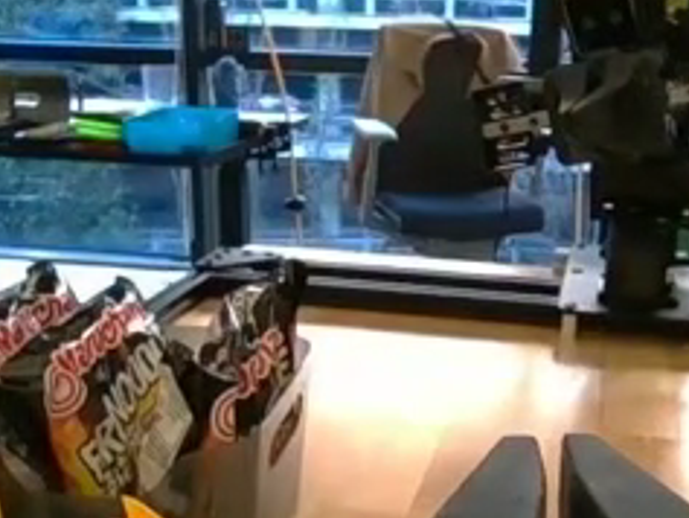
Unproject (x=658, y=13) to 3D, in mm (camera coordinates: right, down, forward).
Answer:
(198, -154, 580)

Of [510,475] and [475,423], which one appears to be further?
[475,423]

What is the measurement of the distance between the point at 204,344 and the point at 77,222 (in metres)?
3.58

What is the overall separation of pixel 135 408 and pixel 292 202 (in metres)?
2.68

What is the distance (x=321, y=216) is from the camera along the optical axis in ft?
11.38

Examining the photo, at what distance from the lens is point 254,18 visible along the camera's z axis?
356.6 cm

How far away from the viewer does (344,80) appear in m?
3.54

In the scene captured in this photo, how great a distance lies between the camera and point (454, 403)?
0.61 meters

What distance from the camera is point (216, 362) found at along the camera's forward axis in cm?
39.6

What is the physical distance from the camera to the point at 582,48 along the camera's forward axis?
59.9 centimetres

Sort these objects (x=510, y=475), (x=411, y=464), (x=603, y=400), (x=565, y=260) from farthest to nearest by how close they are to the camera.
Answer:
(x=565, y=260)
(x=603, y=400)
(x=411, y=464)
(x=510, y=475)

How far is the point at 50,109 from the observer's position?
91.35 inches

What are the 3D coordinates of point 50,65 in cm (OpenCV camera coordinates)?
(-108.1, -71.8, 370.8)

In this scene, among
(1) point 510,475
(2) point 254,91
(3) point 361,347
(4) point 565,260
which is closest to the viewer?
(1) point 510,475

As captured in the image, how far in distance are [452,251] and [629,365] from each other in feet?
7.75

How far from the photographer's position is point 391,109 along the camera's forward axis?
3.16 metres

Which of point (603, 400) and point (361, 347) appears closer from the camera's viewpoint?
point (603, 400)

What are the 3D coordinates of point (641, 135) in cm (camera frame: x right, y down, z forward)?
(18.0, -7.5, 55.6)

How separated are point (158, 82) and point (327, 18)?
68.4 centimetres

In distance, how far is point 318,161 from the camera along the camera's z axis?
11.682ft

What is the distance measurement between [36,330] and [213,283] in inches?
14.79

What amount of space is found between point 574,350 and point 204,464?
0.40 m
